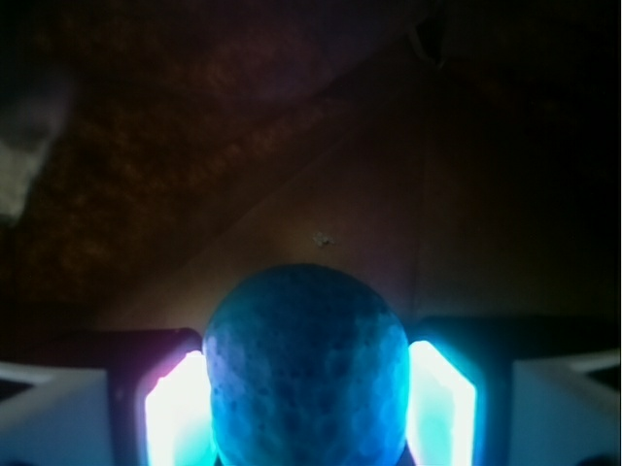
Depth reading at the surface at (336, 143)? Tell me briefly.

The surface at (336, 143) has a depth from the camera of 3.3 inches.

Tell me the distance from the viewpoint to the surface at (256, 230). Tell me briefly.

The range from the camera to the surface at (256, 230) is 3.3 inches.

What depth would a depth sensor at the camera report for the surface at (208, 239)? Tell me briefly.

The surface at (208, 239) sits 3.3 inches from the camera.

